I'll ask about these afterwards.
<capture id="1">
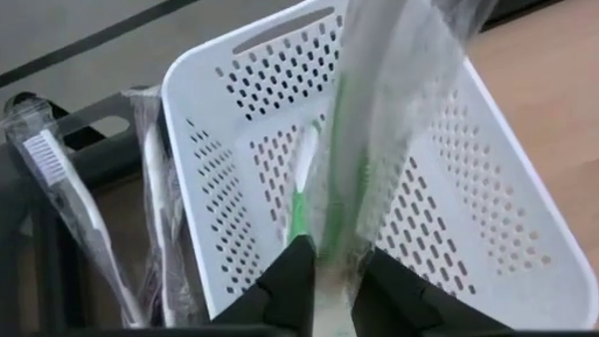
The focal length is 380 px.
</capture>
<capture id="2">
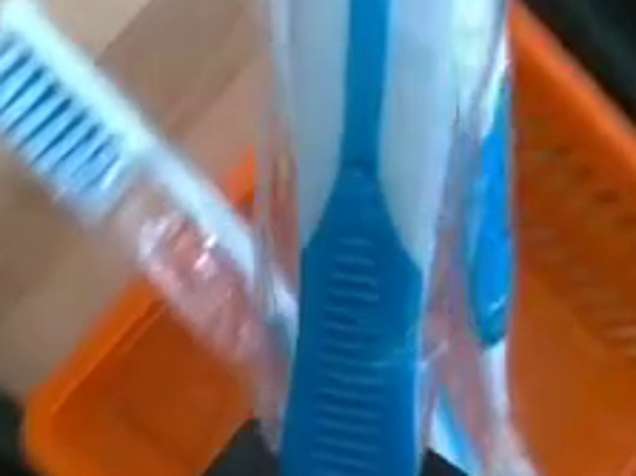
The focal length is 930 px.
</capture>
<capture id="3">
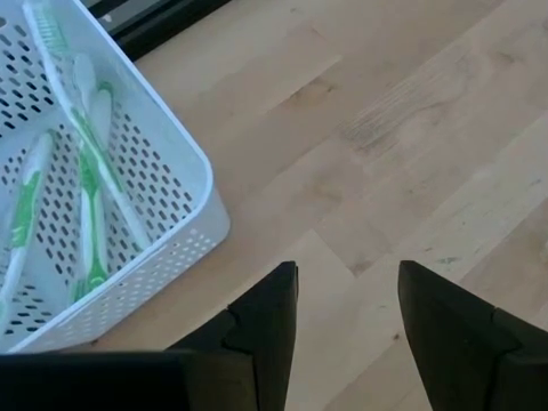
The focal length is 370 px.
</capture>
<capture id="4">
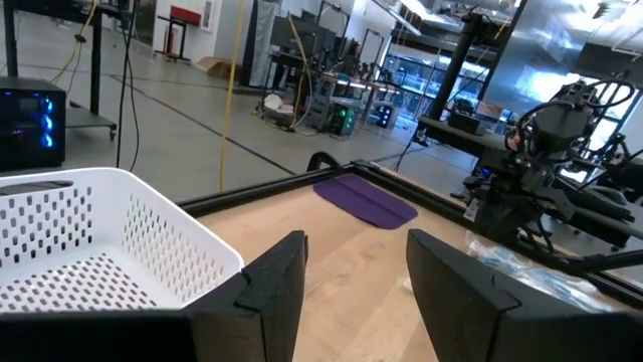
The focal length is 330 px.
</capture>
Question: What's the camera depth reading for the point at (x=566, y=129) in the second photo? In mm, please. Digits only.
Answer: 180

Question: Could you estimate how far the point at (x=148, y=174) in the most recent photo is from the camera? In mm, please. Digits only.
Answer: 2255

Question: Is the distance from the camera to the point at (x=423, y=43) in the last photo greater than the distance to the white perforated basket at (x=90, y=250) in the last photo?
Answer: yes

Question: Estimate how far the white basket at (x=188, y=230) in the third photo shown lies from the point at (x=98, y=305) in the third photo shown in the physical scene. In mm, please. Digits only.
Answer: 61

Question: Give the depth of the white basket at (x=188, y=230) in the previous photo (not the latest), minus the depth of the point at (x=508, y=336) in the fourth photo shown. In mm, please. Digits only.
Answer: 134

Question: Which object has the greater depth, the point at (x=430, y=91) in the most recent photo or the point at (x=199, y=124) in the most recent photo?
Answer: point at (x=430, y=91) in the most recent photo

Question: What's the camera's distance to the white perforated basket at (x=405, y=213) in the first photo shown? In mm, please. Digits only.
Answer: 239

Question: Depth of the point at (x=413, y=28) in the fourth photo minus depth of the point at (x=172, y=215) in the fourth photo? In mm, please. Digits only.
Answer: 4490

